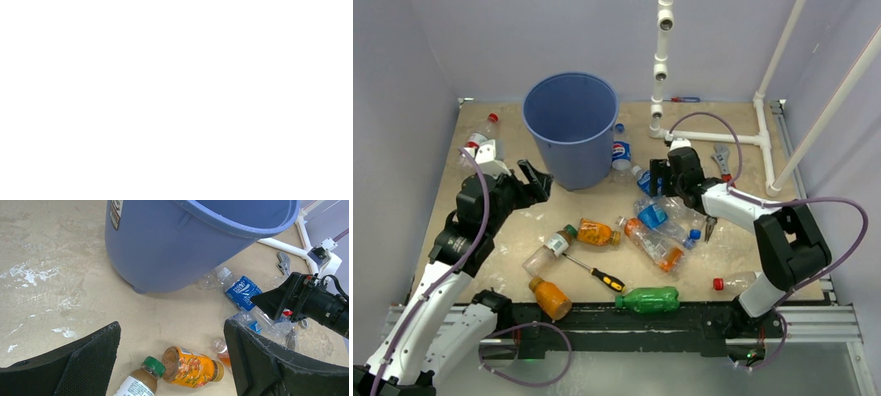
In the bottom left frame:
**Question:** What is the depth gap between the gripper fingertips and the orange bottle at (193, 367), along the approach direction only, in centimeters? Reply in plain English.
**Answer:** To be level with the orange bottle at (193, 367), the gripper must still advance 5 centimeters.

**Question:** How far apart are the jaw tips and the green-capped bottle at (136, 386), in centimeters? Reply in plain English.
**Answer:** The green-capped bottle at (136, 386) lies roughly 21 centimeters from the fingertips.

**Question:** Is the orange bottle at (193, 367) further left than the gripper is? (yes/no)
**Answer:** no

